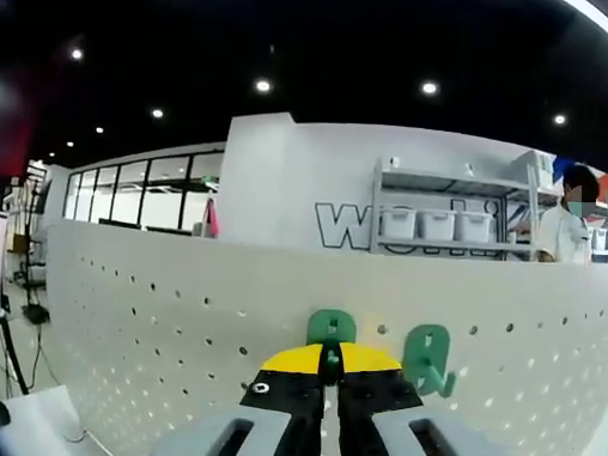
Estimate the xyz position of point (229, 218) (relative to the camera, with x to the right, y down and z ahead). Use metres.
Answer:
(-0.801, -0.101, 2.624)

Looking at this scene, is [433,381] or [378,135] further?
[378,135]

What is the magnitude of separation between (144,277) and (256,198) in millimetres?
2500

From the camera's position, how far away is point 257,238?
2578mm

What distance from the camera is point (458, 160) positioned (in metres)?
2.32

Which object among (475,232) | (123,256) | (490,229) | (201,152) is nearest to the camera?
(123,256)

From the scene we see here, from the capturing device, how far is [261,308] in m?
0.13

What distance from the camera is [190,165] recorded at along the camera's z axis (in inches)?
142.55

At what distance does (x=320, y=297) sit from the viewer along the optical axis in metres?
0.13

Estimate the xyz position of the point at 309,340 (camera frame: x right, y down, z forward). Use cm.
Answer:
(0.2, 5.9, 12.3)

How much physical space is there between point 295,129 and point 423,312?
2893mm

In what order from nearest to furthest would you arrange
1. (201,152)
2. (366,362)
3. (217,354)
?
(366,362)
(217,354)
(201,152)

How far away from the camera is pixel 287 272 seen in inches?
5.21

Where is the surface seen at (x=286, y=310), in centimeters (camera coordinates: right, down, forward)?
(-1.0, 4.4, 13.1)

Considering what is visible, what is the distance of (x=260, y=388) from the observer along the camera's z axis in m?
0.07

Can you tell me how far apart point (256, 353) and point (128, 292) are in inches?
4.68

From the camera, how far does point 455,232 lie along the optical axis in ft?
5.93

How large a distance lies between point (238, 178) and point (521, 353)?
2.76 m

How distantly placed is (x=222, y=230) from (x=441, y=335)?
2.69 metres

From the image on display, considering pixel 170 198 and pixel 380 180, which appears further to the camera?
pixel 170 198

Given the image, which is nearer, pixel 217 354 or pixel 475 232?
pixel 217 354

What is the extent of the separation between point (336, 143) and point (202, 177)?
2.07m

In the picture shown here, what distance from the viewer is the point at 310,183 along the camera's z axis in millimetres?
2650
